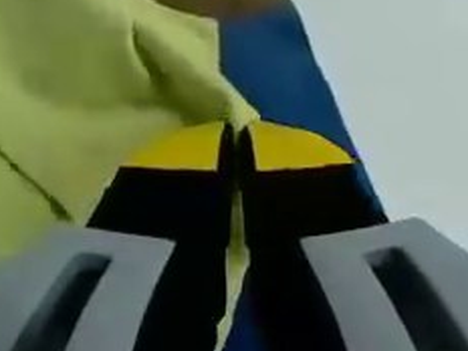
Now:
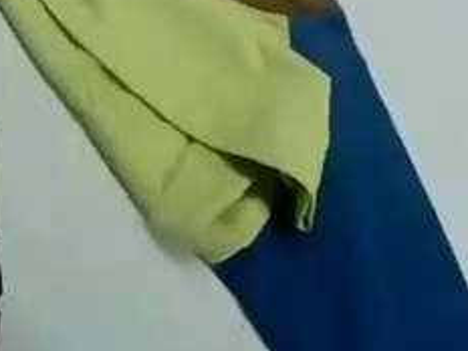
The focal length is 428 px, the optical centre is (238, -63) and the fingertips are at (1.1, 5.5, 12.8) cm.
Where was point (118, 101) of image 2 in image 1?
out of view
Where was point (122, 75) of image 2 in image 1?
out of view
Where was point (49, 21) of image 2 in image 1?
out of view
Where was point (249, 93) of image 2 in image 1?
[142, 137]
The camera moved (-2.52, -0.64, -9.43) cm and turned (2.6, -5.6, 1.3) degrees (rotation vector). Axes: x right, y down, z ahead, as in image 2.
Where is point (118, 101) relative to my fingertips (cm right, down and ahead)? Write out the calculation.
In image 1: out of view, so can't triangulate
Estimated depth ≈ 23.3 cm
Right of the camera ≈ -7.1 cm
Down from the camera ≈ 9.8 cm
From the fingertips = (right, down, depth) - fingertips = (-7.1, 9.8, 23.3) - (1.1, 5.5, 12.8) = (-8.2, 4.3, 10.5) cm
Between the fingers? no
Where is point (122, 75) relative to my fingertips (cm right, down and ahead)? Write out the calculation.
In image 1: out of view, so can't triangulate
Estimated depth ≈ 24.4 cm
Right of the camera ≈ -7.1 cm
Down from the camera ≈ 8.4 cm
From the fingertips = (right, down, depth) - fingertips = (-7.1, 8.4, 24.4) - (1.1, 5.5, 12.8) = (-8.2, 2.9, 11.6) cm
Between the fingers? no
